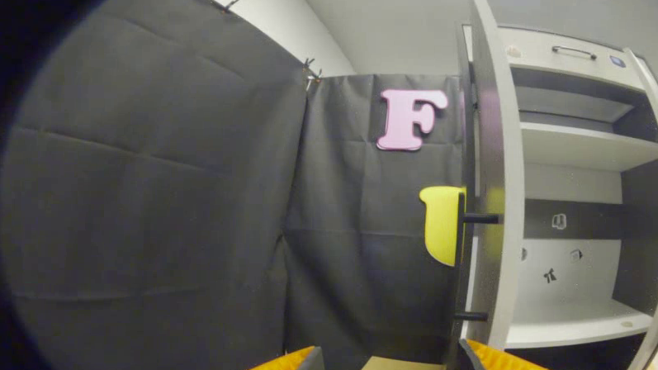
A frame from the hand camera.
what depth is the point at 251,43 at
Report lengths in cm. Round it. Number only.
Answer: 93
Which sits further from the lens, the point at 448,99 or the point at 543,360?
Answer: point at 448,99
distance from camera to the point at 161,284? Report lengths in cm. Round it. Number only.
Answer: 58
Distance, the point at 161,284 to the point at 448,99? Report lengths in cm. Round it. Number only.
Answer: 133
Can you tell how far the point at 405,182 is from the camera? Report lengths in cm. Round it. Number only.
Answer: 100
